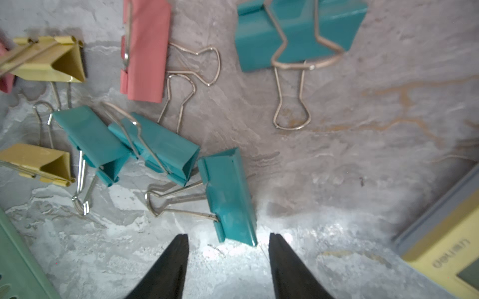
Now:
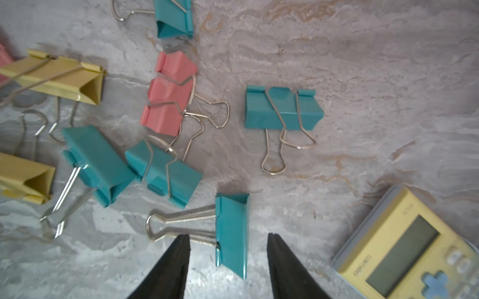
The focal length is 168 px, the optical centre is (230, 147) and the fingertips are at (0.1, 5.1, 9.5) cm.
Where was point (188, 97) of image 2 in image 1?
[165, 47]
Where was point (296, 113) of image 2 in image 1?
[312, 20]
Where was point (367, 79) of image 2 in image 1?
out of view
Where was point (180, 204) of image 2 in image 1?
[179, 181]
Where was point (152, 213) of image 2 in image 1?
[150, 189]
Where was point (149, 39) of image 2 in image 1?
out of view
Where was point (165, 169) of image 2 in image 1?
[140, 140]
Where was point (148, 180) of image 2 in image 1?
[145, 156]
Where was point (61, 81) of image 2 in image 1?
[35, 61]
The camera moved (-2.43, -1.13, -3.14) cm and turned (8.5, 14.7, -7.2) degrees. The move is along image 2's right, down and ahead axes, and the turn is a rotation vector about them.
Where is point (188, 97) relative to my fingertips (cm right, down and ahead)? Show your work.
Match in image 1: (165, 47)
Lens distortion: small
Corrected for the turn = (165, 47) rotated by (-8.5, -14.7, 7.2) degrees = (130, 58)
Disparity in x = 130 - 188 = -58 px
Pixels from centre = 130 - 230 = -100 px
Depth = (focal length * move right - pixels from centre * move ahead) / disparity = (168 * (-2.43) - (-100) * (-3.14)) / (-58) = (-408.24 - 314) / (-58) = -722.24 / (-58) = 12.5 cm
Right of the camera ~ -3.1 cm
Down from the camera ~ -3.5 cm
From the fingertips = (right, down, depth) - fingertips = (-3.1, -3.5, 12.5) - (0.1, 5.1, 9.5) = (-3.2, -8.6, 3.0) cm
Between the fingers? no
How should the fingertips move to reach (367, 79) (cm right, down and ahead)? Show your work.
Match in image 1: out of view, so can't triangulate
Depth by eye ~ 13.3 cm
Right of the camera ~ 10.9 cm
Down from the camera ~ -5.0 cm
From the fingertips = (right, down, depth) - fingertips = (10.9, -5.0, 13.3) - (0.1, 5.1, 9.5) = (10.8, -10.1, 3.8) cm
Between the fingers? no
